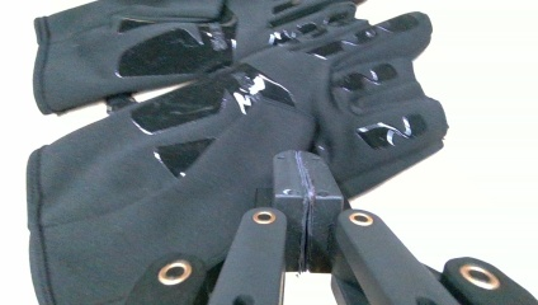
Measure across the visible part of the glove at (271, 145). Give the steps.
Actual span: about 20.9 cm
Endpoints: (30, 245), (418, 85)
Apparent span = sqrt((418 - 30)^2 + (245 - 85)^2) = 420 px
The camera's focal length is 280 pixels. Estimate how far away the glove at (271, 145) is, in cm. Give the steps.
Depth = focal length * actual span / apparent span = 280 * 20.9 / 420 = 13.9 cm
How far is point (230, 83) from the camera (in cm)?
16.8
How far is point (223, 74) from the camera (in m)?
0.17
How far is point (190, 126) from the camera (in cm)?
15.5
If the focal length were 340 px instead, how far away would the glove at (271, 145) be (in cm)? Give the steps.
Depth = focal length * actual span / apparent span = 340 * 20.9 / 420 = 16.9 cm
